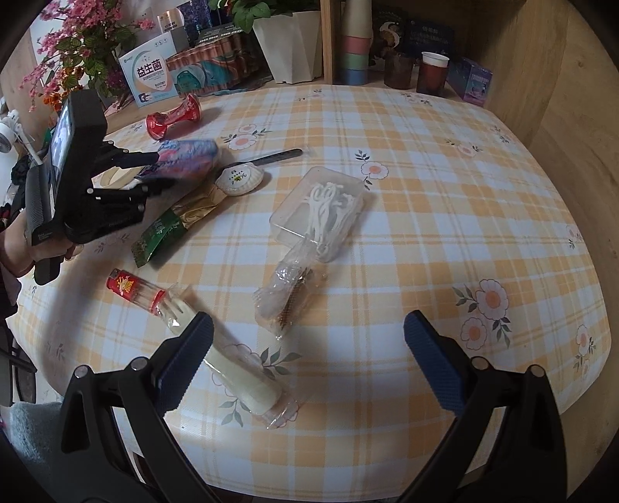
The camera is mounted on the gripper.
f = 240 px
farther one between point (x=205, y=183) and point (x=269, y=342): point (x=205, y=183)
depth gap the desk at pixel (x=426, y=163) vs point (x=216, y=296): 3.0 inches
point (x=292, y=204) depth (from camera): 8.7 inches
